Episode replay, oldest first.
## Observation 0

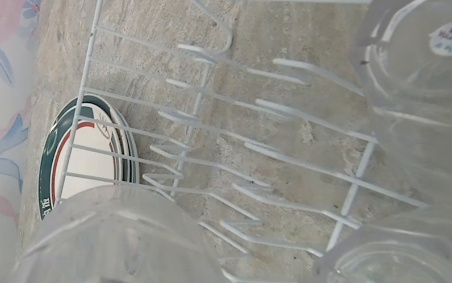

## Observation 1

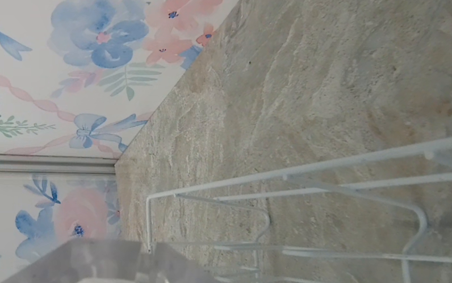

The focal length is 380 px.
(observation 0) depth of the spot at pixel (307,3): 34.0 centimeters.
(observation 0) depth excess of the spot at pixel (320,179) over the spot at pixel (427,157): 11.5 centimeters.
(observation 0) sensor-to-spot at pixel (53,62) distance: 59.3 centimeters.
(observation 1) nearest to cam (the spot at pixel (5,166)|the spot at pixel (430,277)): The spot at pixel (430,277).
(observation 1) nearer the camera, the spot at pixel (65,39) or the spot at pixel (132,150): The spot at pixel (65,39).
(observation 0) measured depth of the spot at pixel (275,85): 34.7 centimeters.
